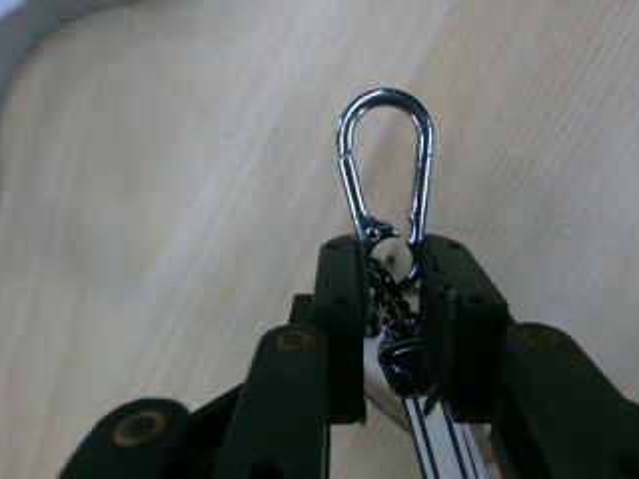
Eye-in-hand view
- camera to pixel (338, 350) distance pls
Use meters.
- 0.076 m
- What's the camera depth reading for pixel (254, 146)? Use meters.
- 0.137 m
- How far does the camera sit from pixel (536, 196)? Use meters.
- 0.130 m
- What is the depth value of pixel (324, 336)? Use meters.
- 0.072 m
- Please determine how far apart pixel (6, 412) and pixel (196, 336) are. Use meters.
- 0.078 m
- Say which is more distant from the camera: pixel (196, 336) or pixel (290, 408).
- pixel (196, 336)
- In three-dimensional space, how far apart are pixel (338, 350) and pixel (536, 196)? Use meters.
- 0.090 m
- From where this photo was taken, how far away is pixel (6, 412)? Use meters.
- 0.166 m
